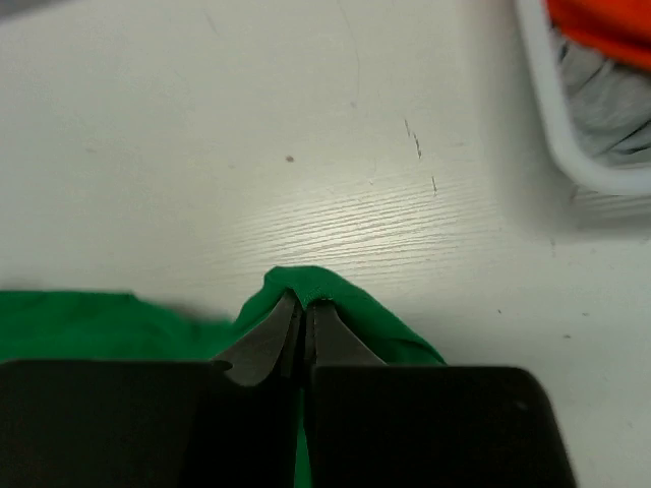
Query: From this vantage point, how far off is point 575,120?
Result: 293 mm.
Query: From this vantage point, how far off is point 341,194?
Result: 345 mm.
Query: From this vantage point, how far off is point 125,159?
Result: 388 mm.
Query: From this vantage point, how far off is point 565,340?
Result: 303 mm.
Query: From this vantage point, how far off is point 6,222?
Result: 409 mm.
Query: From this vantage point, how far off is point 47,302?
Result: 379 mm.
